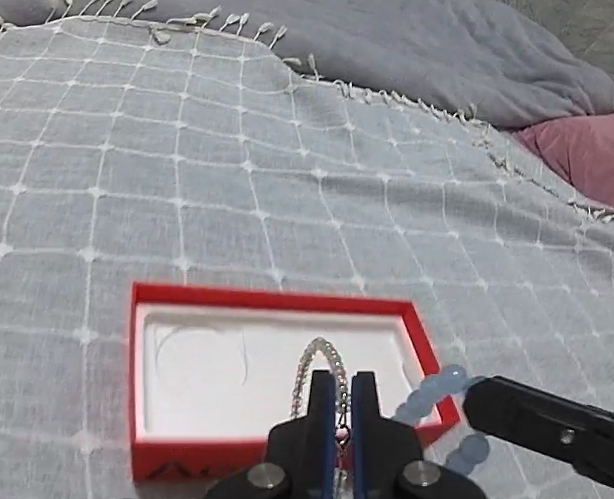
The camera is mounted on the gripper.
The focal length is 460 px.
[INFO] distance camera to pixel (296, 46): 65.9 centimeters.
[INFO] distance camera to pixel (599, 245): 56.2 centimeters.
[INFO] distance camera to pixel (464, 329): 37.5 centimeters.
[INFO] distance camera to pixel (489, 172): 60.3 centimeters.
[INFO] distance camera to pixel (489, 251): 48.0 centimeters.
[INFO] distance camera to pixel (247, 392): 23.1 centimeters.
